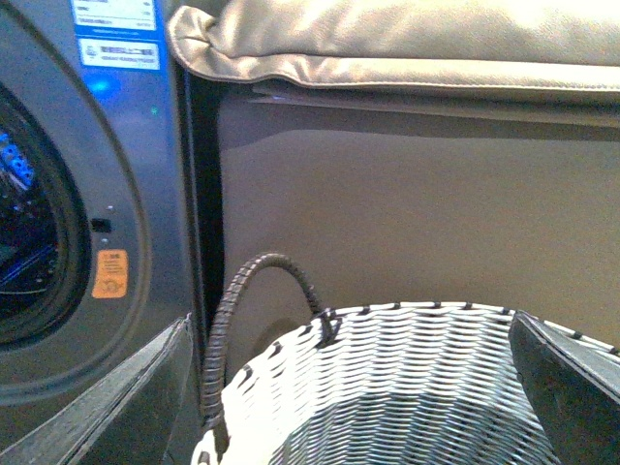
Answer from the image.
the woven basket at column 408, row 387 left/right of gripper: Right.
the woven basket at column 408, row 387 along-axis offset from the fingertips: 8 in.
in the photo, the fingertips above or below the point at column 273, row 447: Above.
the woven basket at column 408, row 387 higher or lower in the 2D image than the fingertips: Lower.
